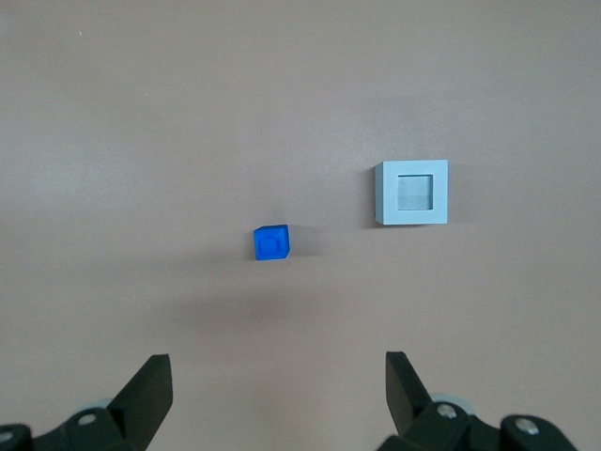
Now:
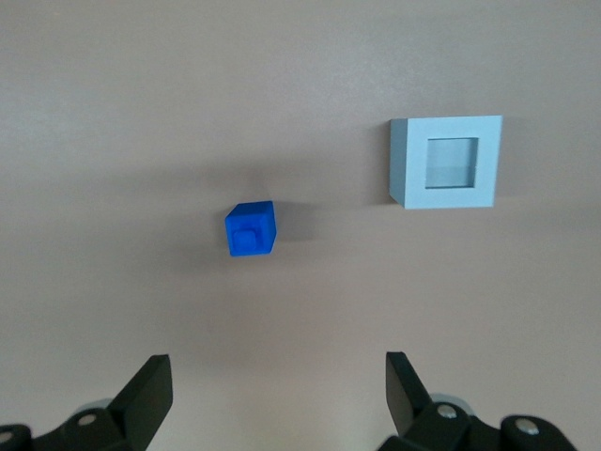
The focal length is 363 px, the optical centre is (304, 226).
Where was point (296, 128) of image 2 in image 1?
[306, 171]
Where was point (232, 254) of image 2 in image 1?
[257, 258]
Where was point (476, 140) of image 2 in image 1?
[431, 176]
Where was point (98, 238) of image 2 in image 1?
[154, 251]
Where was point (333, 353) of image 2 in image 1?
[334, 352]
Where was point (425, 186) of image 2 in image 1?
[398, 208]
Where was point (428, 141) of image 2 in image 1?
[398, 177]
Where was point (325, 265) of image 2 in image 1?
[327, 275]
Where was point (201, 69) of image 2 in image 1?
[241, 130]
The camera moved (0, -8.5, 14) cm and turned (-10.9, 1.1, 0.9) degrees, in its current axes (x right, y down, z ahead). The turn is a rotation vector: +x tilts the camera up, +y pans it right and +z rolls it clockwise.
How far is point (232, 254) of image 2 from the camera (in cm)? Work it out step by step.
In image 1: (257, 258)
Lens distortion: small
Corrected for the turn = (257, 258) rotated by (10.9, -1.1, -0.9) degrees = (250, 190)
Parallax in y = 190 − 254 = -64 px
Pixels from centre = 190 − 226 = -36 px
Depth = (focal length × move down − pixels from centre × move ahead) / parallax = (363 × (-8.5) − (-36) × 14) / (-64) = (-3085.5 − (-504)) / (-64) = -2581.5 / (-64) = 40.3 cm
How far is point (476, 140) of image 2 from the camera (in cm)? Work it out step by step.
In image 1: (431, 176)
Lens distortion: small
Corrected for the turn = (431, 176) rotated by (10.9, -1.1, -0.9) degrees = (428, 101)
Parallax in x = 428 − 476 = -48 px
Pixels from centre = 428 − 304 = 124 px
Depth = (focal length × move right − pixels from centre × move ahead) / parallax = (363 × 0 − 124 × 14) / (-48) = (0 − 1736) / (-48) = -1736 / (-48) = 36.2 cm
